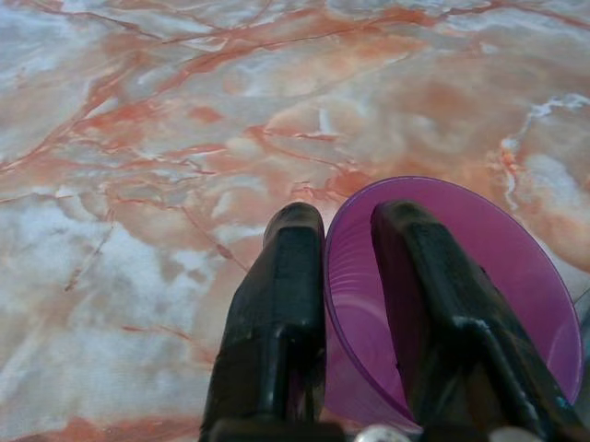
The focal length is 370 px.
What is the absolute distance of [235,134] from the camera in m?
0.268

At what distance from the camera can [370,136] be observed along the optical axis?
0.881 feet

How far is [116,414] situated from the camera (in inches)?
6.05

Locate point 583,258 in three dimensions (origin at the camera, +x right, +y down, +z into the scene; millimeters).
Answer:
(161, 22, 207)

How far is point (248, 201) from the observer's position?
0.228m

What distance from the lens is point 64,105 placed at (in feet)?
0.951

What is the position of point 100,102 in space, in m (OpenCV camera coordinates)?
(-0.155, -0.092, 0.293)

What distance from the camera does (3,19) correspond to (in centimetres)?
38.3

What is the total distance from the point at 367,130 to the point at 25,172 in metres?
0.235

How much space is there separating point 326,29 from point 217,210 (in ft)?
0.824

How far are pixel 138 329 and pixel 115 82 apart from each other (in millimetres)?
228

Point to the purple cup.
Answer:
[505, 254]

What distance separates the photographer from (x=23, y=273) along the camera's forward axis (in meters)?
0.195

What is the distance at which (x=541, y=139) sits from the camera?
0.270m

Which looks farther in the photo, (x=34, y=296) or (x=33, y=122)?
(x=33, y=122)

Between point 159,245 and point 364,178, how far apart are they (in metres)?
0.132

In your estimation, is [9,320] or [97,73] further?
[97,73]

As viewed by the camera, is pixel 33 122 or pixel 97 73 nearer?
pixel 33 122
